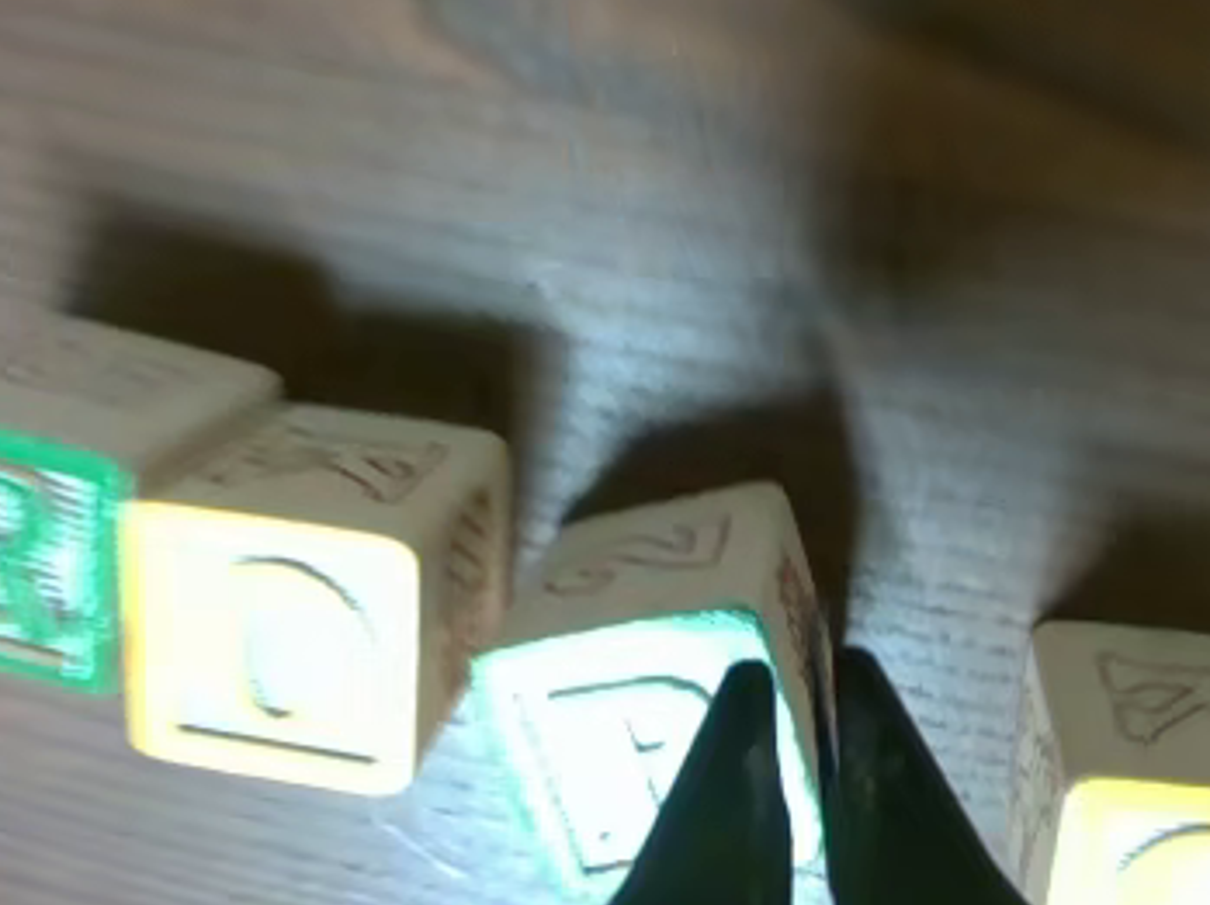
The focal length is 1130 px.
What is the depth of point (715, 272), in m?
0.129
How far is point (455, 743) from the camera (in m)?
0.149
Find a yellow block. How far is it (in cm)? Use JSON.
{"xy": [272, 605], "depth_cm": 11.1}
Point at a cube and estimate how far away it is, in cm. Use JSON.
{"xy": [317, 553], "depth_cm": 10.9}
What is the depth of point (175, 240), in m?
0.134
